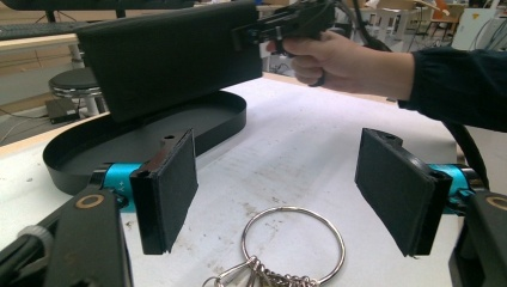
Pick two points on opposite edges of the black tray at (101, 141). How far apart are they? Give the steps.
True size ≈ 28.4 cm
Edges: (48, 168), (246, 105)
Size in the image = √((246 − 48)² + (168 − 105)²) = 208 px
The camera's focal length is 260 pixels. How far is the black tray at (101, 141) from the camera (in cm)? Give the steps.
Depth = focal length × true size / size in the image = 260 × 28.4 / 208 = 35.5 cm
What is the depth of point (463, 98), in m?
0.331
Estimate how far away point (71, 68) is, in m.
1.658
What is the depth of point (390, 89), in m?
0.358
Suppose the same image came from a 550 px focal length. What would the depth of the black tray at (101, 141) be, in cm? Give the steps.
Depth = focal length × true size / size in the image = 550 × 28.4 / 208 = 75.1 cm
